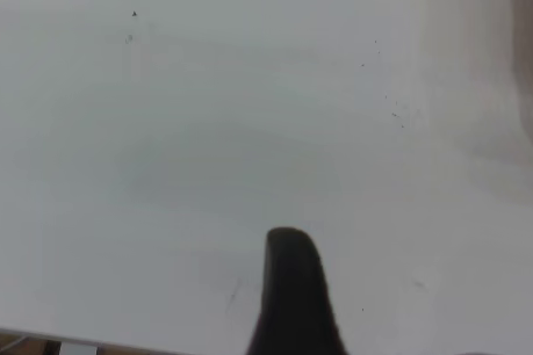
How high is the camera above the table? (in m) 0.418 meters
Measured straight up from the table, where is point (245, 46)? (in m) 0.000 meters
